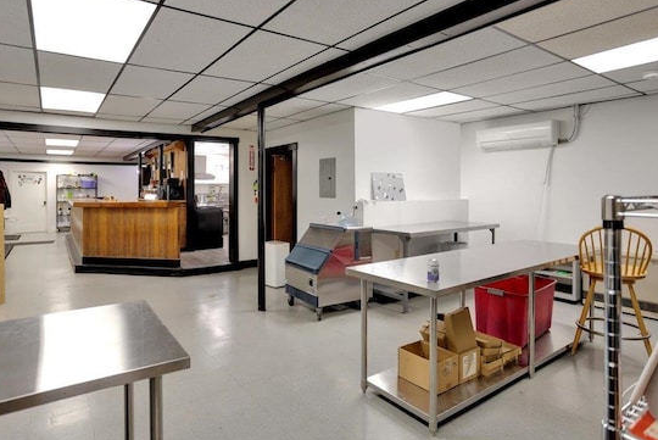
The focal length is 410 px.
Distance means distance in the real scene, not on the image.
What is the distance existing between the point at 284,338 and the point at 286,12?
285cm

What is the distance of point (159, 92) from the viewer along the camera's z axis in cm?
464

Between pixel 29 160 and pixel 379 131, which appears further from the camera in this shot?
pixel 29 160

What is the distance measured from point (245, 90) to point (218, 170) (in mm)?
8189

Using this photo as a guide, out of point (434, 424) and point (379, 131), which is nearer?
point (434, 424)

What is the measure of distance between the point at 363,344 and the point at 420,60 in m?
2.40

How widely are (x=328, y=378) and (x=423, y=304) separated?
2444 millimetres

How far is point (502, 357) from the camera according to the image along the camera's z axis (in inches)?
122

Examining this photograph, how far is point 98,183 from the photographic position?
47.1 feet

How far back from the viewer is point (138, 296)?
545 centimetres

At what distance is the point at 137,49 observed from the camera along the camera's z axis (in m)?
3.24

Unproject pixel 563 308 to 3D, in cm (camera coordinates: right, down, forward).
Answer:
(286, 108, 504)

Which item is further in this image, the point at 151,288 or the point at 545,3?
the point at 151,288

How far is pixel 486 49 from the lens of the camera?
10.7ft

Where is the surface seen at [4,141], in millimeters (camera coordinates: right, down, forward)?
(-7790, -1872, 9536)

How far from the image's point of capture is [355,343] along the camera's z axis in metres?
3.87

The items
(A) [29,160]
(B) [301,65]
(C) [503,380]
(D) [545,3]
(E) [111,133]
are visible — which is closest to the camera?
(D) [545,3]

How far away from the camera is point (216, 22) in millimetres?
2745

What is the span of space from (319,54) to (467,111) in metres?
3.08

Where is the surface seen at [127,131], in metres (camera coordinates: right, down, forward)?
(-3.34, -1.47, 6.62)

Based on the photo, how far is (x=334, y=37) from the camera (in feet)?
9.97

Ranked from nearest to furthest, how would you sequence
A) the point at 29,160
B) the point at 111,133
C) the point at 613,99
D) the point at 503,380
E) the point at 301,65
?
the point at 503,380 < the point at 301,65 < the point at 613,99 < the point at 111,133 < the point at 29,160

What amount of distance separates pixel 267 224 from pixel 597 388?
5.52m
